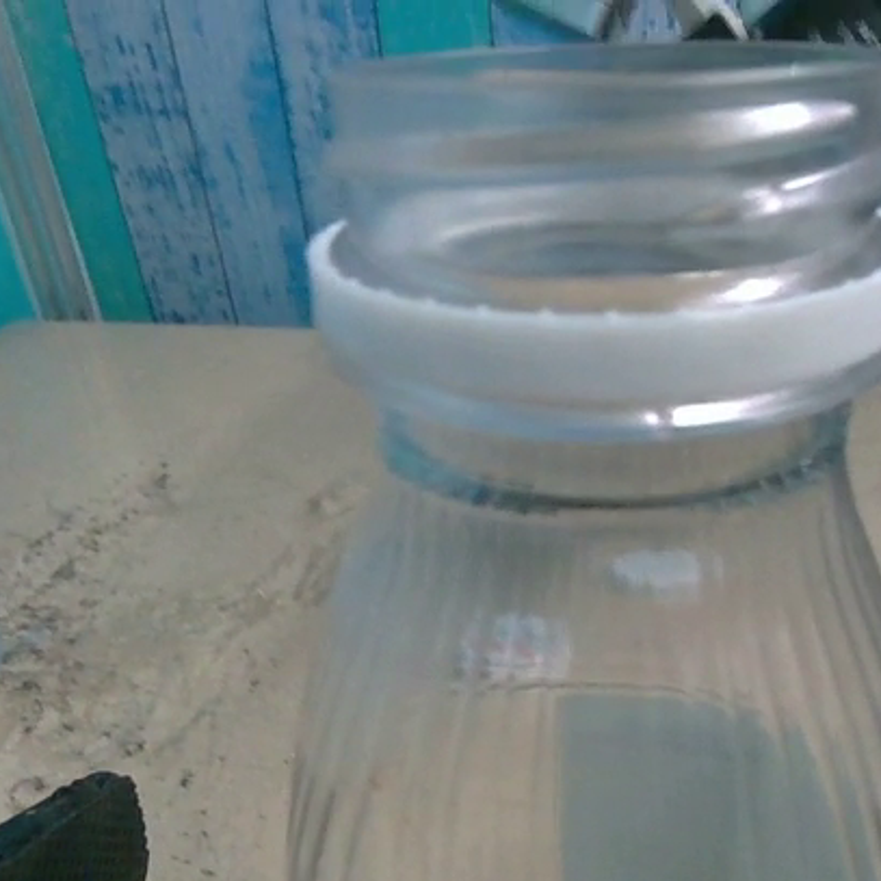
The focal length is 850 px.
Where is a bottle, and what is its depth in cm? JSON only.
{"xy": [609, 773], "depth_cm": 23.8}
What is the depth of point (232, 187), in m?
0.661
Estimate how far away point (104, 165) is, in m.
0.673
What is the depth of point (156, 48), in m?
0.619
